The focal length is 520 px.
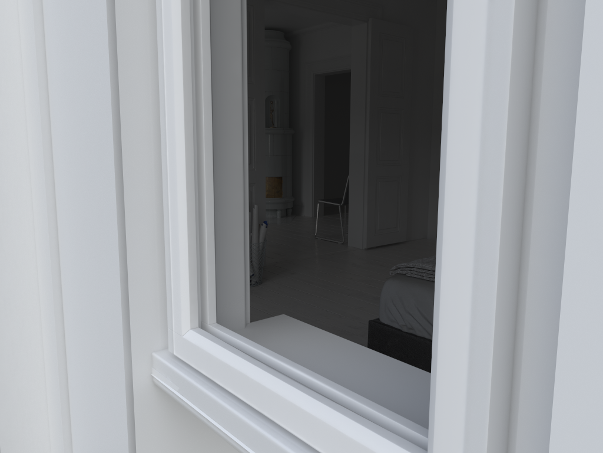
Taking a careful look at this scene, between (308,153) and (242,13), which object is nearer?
(242,13)

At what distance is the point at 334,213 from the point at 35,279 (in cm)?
695

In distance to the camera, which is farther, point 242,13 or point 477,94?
point 242,13

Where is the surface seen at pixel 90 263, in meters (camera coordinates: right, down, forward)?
(-0.55, 0.10, 1.35)

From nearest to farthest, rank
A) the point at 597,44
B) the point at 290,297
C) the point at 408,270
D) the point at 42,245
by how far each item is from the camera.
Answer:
the point at 597,44 < the point at 42,245 < the point at 408,270 < the point at 290,297

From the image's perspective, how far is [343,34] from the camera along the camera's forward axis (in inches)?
283

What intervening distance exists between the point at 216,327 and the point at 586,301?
0.48m

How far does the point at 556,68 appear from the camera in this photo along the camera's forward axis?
1.00ft

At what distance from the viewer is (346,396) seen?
0.49 m

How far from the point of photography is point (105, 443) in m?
1.39

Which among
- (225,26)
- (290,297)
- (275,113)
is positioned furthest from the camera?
(275,113)

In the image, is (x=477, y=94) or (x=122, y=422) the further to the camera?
(x=122, y=422)

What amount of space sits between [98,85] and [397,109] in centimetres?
474

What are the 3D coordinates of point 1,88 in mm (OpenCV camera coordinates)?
(-895, -406, 1557)

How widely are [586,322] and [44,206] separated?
1.56 meters

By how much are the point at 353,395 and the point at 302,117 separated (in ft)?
25.4

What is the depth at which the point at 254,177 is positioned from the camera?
449 cm

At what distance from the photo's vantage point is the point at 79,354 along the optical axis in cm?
150

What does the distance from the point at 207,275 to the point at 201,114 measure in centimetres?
20

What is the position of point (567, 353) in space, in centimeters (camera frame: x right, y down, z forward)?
(14, 7, 28)

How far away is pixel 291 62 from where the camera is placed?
8.08m

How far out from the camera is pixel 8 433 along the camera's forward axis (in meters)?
1.68

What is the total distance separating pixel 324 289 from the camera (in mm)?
4031
